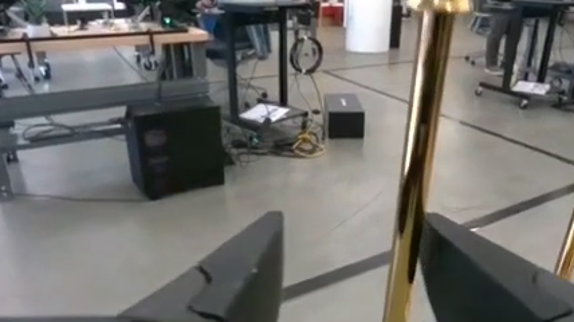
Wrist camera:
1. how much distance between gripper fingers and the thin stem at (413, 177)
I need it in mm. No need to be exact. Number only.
27
